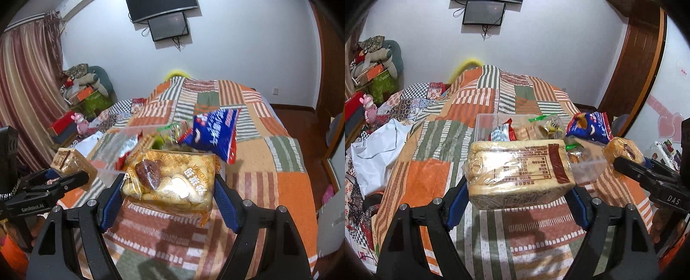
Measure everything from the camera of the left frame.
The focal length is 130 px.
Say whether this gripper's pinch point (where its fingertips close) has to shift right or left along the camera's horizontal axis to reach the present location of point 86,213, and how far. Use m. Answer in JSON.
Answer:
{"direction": "left", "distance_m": 0.049}

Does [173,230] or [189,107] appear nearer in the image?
[173,230]

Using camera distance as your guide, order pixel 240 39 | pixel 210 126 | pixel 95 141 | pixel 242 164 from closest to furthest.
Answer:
pixel 210 126 → pixel 242 164 → pixel 95 141 → pixel 240 39

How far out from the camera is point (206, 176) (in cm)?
9.3

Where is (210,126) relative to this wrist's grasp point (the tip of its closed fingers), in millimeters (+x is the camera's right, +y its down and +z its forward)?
(57, -60, 47)

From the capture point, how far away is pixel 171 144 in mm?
235

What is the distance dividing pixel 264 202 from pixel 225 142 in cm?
13.5

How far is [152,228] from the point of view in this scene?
182 millimetres

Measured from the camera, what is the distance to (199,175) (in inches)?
3.68

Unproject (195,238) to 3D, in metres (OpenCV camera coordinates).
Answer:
(0.038, 0.137, 0.155)

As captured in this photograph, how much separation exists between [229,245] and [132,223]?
0.162 meters

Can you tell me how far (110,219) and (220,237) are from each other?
0.533 feet

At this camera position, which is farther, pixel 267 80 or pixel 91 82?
pixel 91 82

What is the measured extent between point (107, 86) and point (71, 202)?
5.285ft

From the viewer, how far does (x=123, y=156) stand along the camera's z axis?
0.832 ft

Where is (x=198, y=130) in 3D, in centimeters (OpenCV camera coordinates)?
(4.2, -1.8, 18.5)

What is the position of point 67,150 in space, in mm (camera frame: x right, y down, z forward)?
(-140, 11, 145)

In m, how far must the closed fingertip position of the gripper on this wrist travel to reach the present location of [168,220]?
0.109

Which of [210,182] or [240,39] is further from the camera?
[240,39]

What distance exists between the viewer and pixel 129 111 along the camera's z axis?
103.1cm

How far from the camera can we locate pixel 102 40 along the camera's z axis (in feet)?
3.833

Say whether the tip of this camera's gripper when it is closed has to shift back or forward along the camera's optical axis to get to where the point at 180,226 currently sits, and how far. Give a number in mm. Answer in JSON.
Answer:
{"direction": "forward", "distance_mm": 48}

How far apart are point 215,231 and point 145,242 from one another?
10.6cm

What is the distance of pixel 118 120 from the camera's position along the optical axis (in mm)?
1011

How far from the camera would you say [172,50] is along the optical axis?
119.8 cm

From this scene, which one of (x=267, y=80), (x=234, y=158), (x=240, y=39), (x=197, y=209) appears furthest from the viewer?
(x=267, y=80)

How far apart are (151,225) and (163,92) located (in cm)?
62.0
